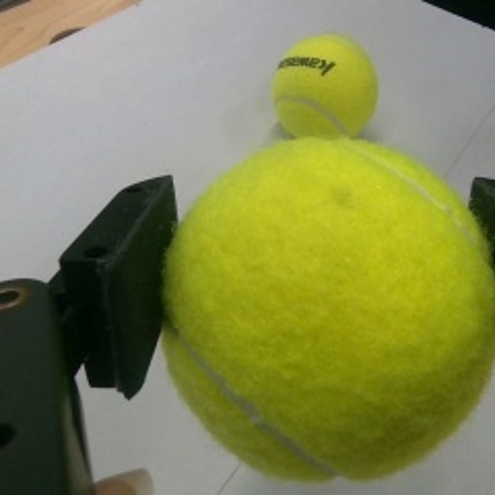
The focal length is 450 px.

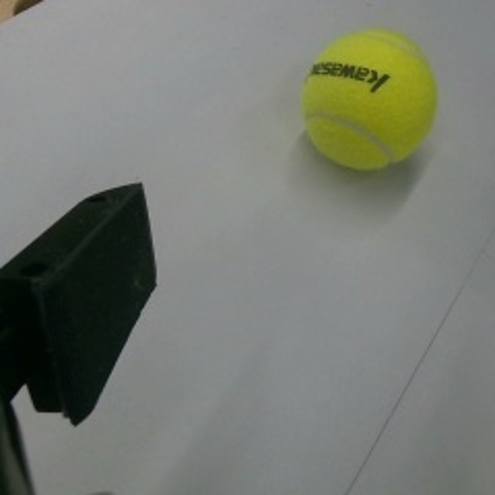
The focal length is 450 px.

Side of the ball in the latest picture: right.
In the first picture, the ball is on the right.
